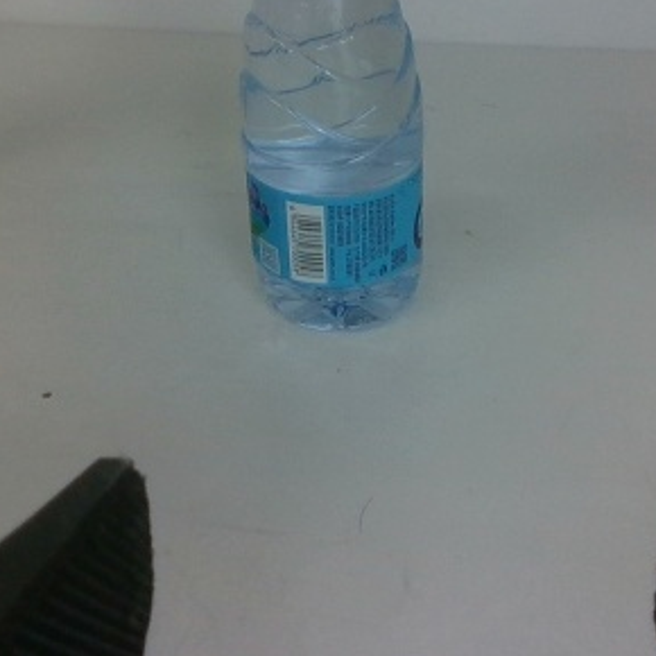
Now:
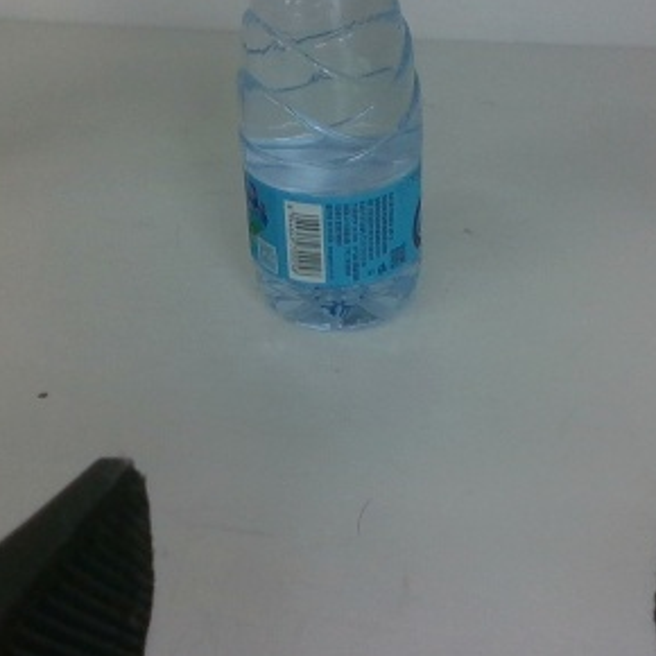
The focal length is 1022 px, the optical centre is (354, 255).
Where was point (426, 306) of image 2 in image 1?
[427, 307]
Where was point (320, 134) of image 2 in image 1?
[322, 136]
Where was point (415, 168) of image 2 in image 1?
[415, 170]
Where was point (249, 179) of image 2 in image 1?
[252, 181]
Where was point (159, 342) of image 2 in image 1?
[161, 343]
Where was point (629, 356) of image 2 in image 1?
[629, 357]
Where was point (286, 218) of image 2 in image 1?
[288, 219]
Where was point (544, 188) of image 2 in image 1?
[544, 190]
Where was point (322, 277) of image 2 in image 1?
[323, 277]
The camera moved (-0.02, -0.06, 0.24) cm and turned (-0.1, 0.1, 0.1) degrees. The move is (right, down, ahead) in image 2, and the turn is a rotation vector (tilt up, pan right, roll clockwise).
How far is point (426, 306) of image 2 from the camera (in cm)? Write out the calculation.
Same point in image 1: (427, 307)
Lens distortion: small
Corrected for the turn = (427, 307) rotated by (0.1, -0.1, -0.1) degrees = (425, 305)
Shift in x = 425 - 426 = -1 px, too small to triangulate
Depth by eye: about 40.9 cm
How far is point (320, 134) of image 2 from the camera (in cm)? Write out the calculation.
Same point in image 1: (322, 136)
Lens distortion: small
Corrected for the turn = (322, 136) rotated by (0.1, -0.1, -0.1) degrees = (320, 134)
Shift in x = 320 - 320 = 0 px, too small to triangulate
Depth by eye: about 34.0 cm
